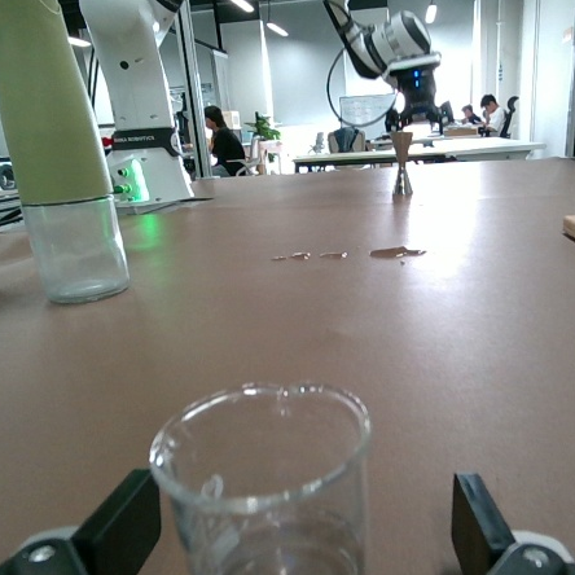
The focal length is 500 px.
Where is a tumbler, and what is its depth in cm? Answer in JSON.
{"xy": [266, 507], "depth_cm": 13.8}
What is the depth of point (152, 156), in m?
0.946
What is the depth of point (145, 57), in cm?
89.7
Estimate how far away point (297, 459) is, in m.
0.196
